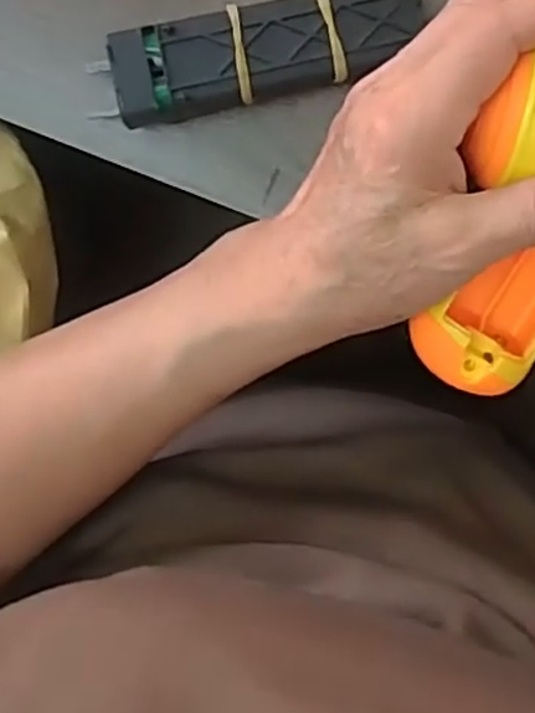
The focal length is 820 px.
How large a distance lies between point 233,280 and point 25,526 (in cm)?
10.9

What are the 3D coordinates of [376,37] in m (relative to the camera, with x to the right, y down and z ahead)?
(0.038, -0.109, 0.262)

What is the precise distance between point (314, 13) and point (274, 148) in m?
0.052

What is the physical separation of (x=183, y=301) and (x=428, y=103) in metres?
0.101

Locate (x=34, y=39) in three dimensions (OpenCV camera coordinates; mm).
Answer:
(-87, -118, 290)

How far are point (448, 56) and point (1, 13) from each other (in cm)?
17.2

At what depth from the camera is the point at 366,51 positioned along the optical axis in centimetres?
26.3

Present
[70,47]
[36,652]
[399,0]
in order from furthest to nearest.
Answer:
[70,47], [399,0], [36,652]

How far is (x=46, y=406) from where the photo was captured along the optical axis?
27.6cm

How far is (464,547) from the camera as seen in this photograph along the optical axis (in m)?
0.320

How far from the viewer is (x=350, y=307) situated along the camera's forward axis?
24.6 cm

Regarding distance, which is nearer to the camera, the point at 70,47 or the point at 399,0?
the point at 399,0

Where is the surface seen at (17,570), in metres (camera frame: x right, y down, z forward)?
(-0.083, 0.068, 0.303)

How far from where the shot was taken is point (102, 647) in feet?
0.742

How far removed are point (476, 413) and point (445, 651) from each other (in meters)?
0.187

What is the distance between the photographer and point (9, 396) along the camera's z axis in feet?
0.920

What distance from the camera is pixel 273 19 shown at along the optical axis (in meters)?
0.260

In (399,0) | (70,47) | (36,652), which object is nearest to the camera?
(36,652)

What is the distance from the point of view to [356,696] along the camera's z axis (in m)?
0.223

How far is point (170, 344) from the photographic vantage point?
264 millimetres

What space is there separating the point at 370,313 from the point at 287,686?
0.098m

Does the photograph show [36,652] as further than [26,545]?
No
